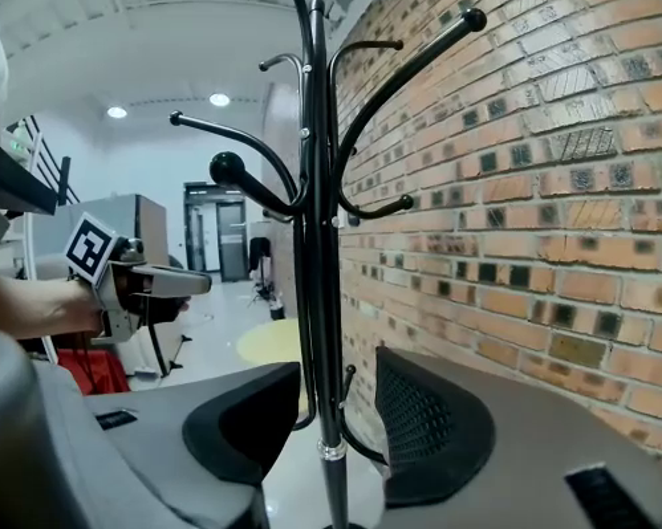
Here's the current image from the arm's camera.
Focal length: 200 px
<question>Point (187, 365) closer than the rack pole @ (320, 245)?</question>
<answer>No.</answer>
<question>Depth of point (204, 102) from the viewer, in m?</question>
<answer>Approx. 3.895 m.</answer>
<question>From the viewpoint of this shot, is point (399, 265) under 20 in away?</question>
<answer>No.</answer>
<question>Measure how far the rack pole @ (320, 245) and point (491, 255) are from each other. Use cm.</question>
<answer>Approx. 41.3 cm.</answer>
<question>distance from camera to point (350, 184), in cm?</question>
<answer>Approx. 93.6 cm.</answer>
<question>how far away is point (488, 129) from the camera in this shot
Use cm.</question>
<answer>Approx. 32.4 cm.</answer>
